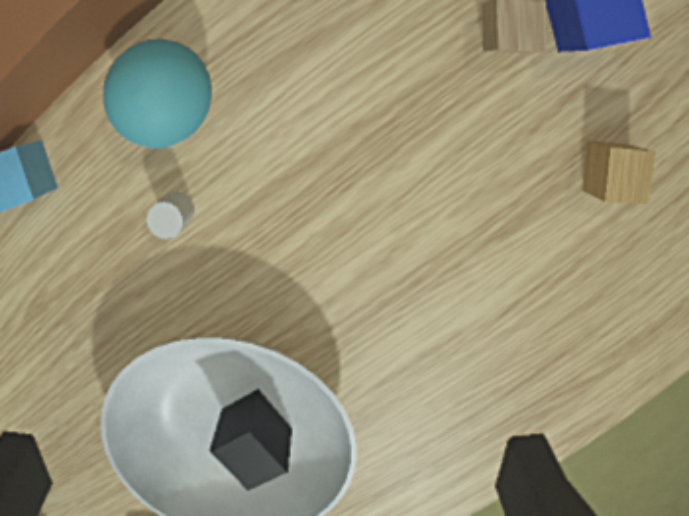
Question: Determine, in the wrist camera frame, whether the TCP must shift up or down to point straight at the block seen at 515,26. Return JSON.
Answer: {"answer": "up"}

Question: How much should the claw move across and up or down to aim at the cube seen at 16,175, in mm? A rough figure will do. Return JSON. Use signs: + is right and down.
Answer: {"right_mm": -154, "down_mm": -23}

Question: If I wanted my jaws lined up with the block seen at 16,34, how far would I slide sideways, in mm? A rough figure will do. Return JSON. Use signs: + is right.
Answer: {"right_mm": -117}

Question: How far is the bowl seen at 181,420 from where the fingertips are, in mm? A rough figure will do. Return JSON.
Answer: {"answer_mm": 260}

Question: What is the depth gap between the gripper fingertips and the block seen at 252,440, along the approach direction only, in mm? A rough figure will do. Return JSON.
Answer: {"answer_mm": 148}

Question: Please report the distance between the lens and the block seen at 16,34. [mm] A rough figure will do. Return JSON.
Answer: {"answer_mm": 200}

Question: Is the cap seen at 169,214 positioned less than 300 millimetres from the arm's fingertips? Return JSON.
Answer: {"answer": true}

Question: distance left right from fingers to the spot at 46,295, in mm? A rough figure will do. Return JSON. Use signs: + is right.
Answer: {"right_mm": -164}

